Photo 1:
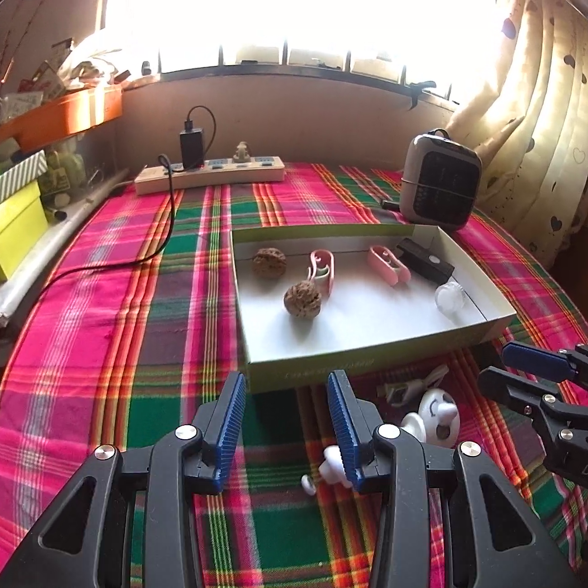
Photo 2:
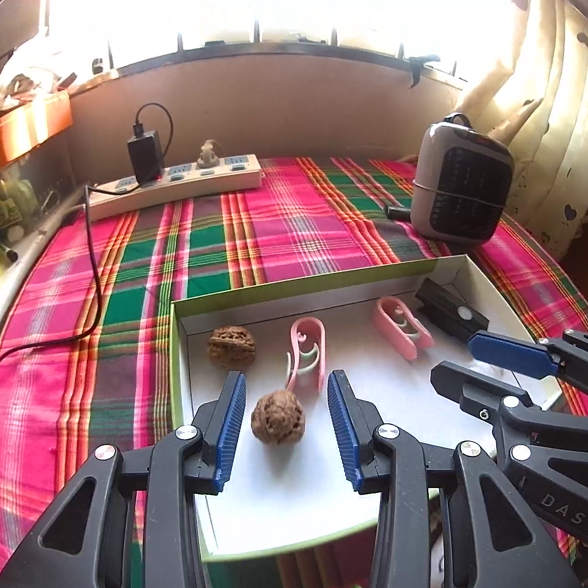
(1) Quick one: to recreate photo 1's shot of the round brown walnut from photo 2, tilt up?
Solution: no
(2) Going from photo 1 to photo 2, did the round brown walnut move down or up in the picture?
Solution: down
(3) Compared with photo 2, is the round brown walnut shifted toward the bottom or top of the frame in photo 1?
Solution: top
